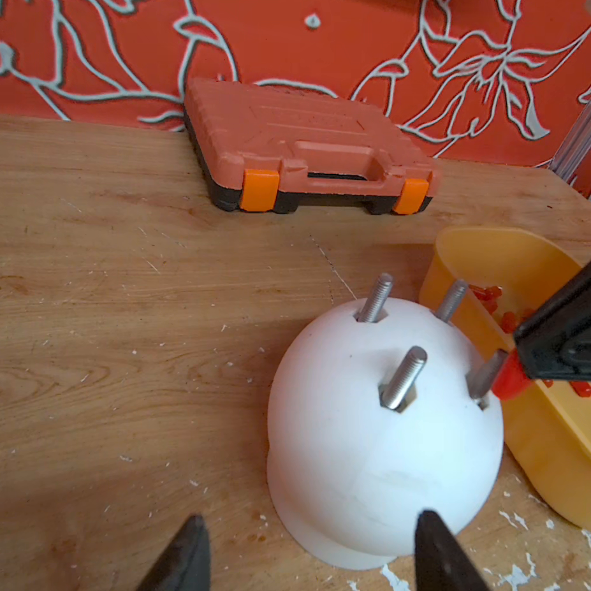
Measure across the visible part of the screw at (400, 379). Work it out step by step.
Physical size ≈ 2.7 cm
Edges: (386, 407), (419, 346)
Size in pixels = √((419 - 386)² + (407 - 346)²) = 69 px
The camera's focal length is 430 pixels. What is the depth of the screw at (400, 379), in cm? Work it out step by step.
Depth = focal length × physical size / size in pixels = 430 × 2.7 / 69 = 16.8 cm
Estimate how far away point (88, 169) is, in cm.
41.4
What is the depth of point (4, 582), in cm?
18.5
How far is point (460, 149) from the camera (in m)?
0.741
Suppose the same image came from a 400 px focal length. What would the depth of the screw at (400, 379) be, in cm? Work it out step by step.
Depth = focal length × physical size / size in pixels = 400 × 2.7 / 69 = 15.7 cm
